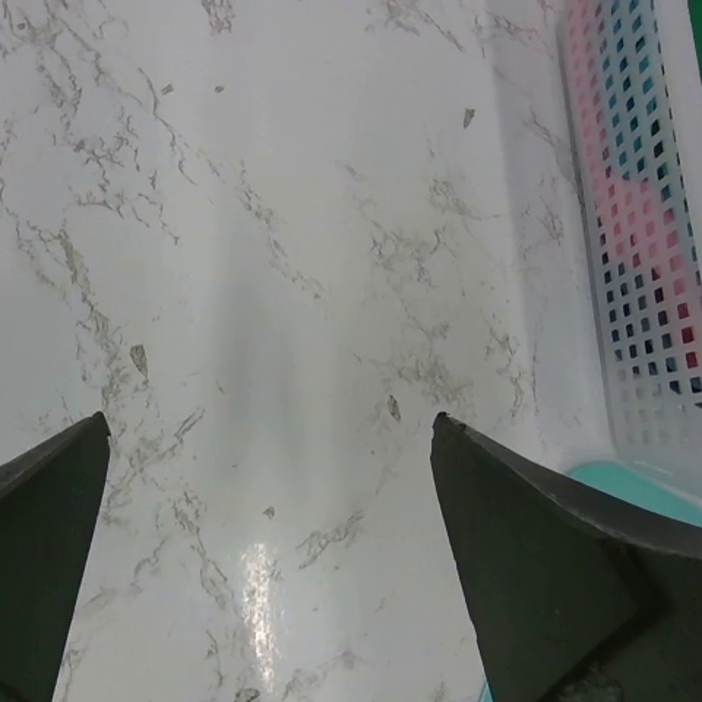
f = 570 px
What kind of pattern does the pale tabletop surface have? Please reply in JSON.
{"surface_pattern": "marble-like grey veins and flecks"}
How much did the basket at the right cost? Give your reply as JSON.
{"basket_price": null, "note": "can't tell the price from the photo"}
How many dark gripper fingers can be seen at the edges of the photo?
Two dark gripper fingers can be seen.
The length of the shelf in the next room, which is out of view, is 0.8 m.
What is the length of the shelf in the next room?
The shelf in the next room is 0.8 m long.
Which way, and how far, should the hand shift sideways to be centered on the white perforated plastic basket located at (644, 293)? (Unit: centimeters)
17.6 centimeters right
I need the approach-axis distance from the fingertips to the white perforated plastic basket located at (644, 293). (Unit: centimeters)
roughly 11.1 centimeters
